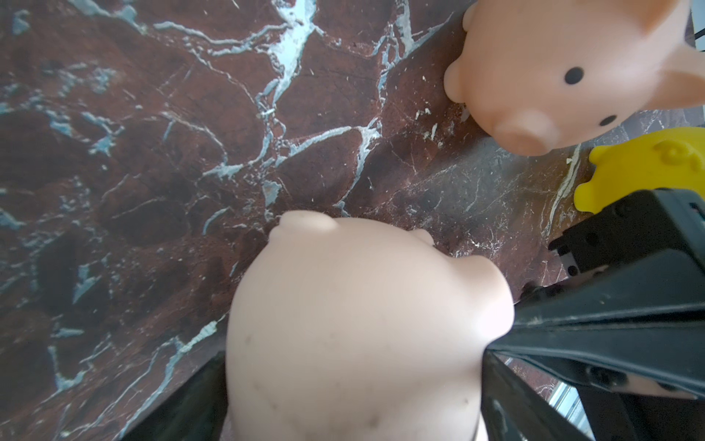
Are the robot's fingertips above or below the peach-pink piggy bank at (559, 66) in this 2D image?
Below
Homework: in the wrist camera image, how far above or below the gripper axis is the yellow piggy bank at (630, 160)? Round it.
3 centimetres up
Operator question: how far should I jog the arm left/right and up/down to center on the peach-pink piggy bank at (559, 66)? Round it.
10 centimetres right, 10 centimetres up
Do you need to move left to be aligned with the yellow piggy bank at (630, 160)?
Nope
